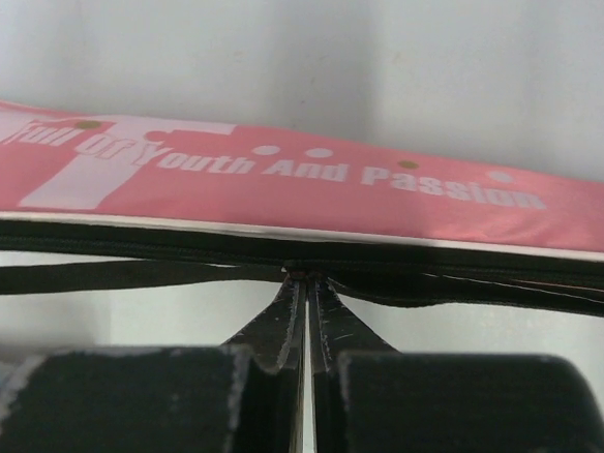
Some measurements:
1. ok so the point at <171, 109> and the bag at <287, 185>, which one is further away from the camera in this shot
The point at <171, 109>.
2. ok so the point at <281, 83> and the point at <331, 294>, which one is further away from the camera in this shot
The point at <281, 83>.
3. ok so the point at <29, 378> and the point at <69, 191>, which one is further away from the camera in this shot
The point at <69, 191>.
4. ok so the point at <367, 13> and the point at <568, 328>, which one is further away from the camera in this shot
The point at <367, 13>.
